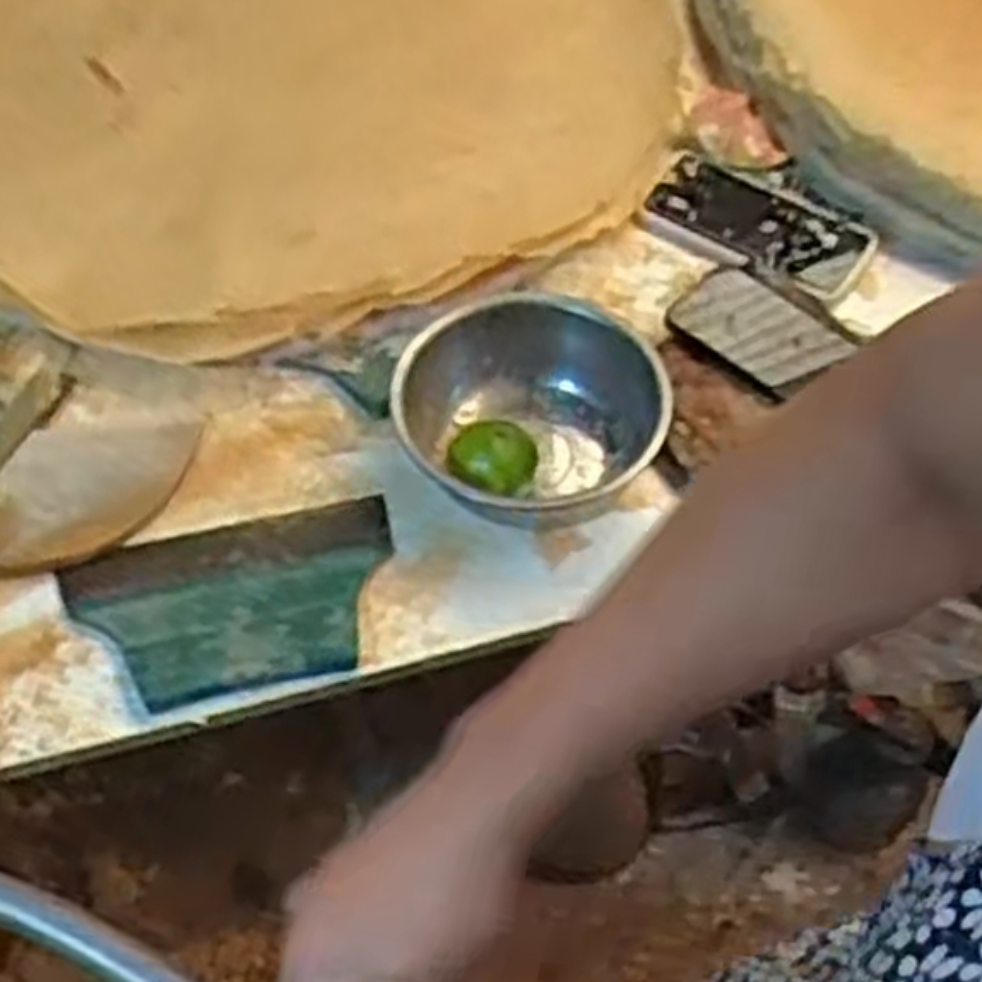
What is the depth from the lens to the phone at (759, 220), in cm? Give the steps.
Opposite edges: (656, 185), (864, 270)
Real size parallel to the image plane ≈ 16.2 cm
Size in pixels = √((864 - 656)² + (270 - 185)²) = 225 px
Focal length ≈ 1370 px
Distance = focal length · real size / size in pixels = 1370 · 16.2 / 225 = 98.6 cm
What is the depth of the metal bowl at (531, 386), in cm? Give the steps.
Opposite edges: (389, 409), (673, 409)
Real size parallel to the image plane ≈ 17.8 cm
Size in pixels = 673 - 389 = 284 px
Distance = focal length · real size / size in pixels = 1370 · 17.8 / 284 = 85.9 cm
